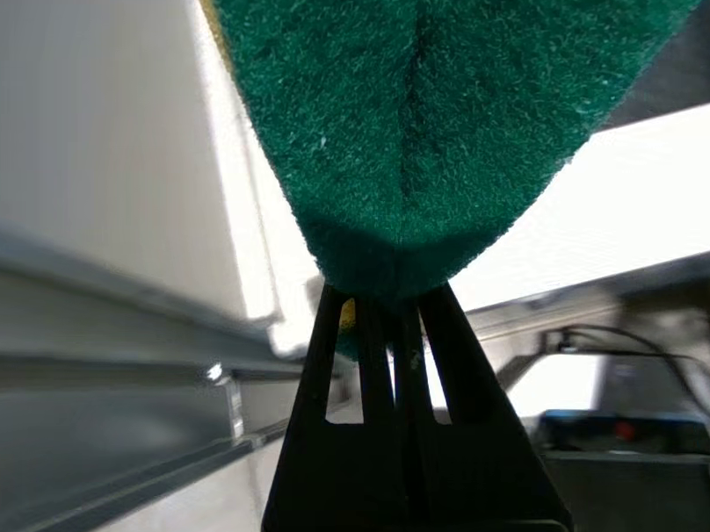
Does the point at (x=513, y=256) or the point at (x=175, y=330) sit farther from the camera? Reply in plain English.
Between the point at (x=513, y=256) and the point at (x=175, y=330), the object deeper in the scene is the point at (x=513, y=256).
Does the point at (x=72, y=406) or the point at (x=249, y=176) sit farther from the camera? Reply in plain English.
Between the point at (x=72, y=406) and the point at (x=249, y=176), the object deeper in the scene is the point at (x=249, y=176).
Does the point at (x=47, y=440) or the point at (x=186, y=372) sit farther from the camera? Reply in plain English.
Between the point at (x=47, y=440) and the point at (x=186, y=372), the object deeper in the scene is the point at (x=186, y=372).
Camera-to-point at (x=206, y=375) range (mm)? Roughly is fine. Reply in plain English.
The point at (x=206, y=375) has a depth from the camera of 393mm.
Estimate how far the point at (x=513, y=256) lies from the point at (x=186, y=372) in the physical scene. (in mm) Roughly is fine. Reply in plain English.
In the real scene, the point at (x=186, y=372) and the point at (x=513, y=256) are separated by 243mm, point to point.
Give me the direct distance from the point at (x=206, y=375) to the point at (x=175, y=330). (in mm) Roughly is fine. Reply in plain English.
In the real scene, the point at (x=206, y=375) and the point at (x=175, y=330) are separated by 58mm, point to point.
